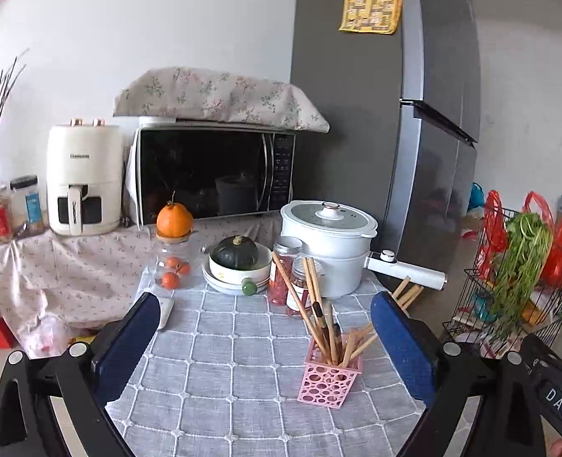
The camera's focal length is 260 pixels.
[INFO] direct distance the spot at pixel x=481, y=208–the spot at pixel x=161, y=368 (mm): 2764
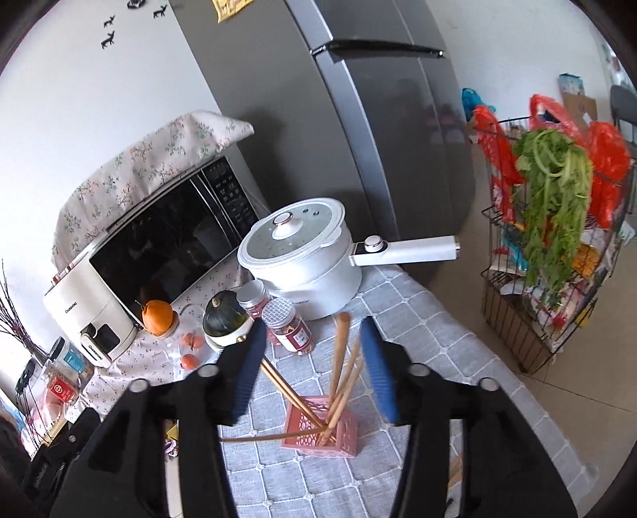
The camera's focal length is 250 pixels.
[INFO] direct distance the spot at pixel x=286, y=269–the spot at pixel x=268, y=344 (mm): 200
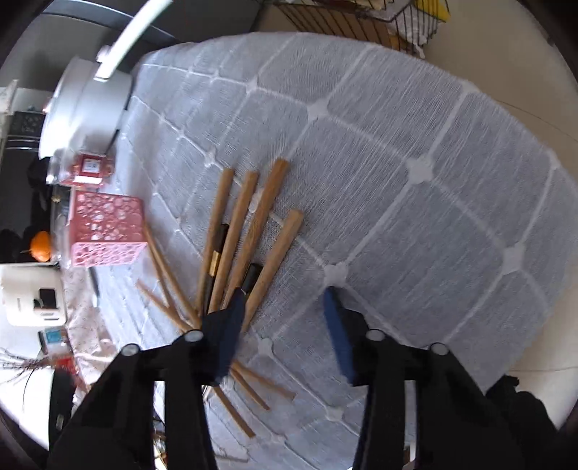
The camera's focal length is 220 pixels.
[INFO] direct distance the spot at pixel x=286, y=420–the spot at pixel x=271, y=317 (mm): 93
